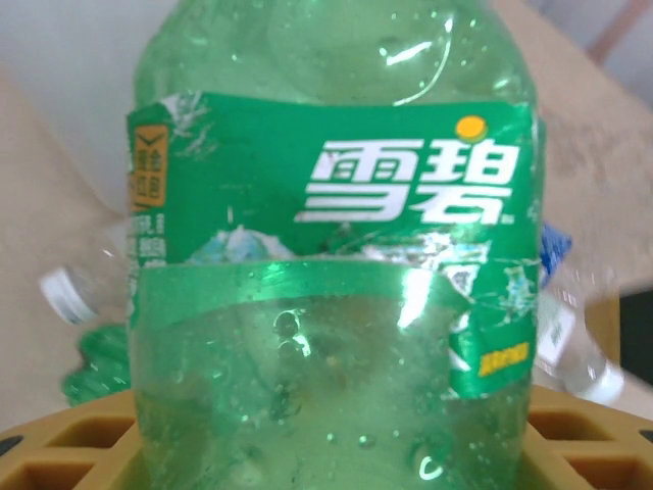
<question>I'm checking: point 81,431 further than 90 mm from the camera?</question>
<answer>no</answer>
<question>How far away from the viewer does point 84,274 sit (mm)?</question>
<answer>323 mm</answer>
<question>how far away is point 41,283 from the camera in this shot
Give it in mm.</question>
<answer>314 mm</answer>
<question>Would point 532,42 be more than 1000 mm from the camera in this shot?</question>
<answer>no</answer>
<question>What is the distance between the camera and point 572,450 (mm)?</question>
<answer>57 mm</answer>
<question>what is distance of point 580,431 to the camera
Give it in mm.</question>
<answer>68 mm</answer>
